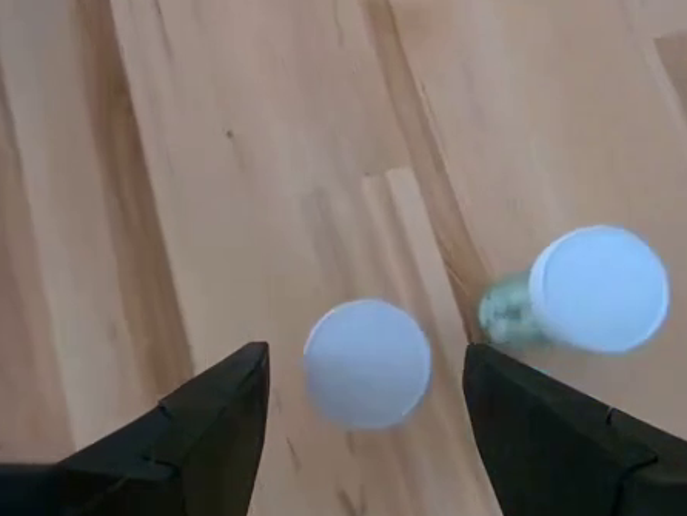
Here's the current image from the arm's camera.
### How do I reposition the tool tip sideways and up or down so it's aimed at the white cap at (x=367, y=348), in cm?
0.3 left, 0.8 up

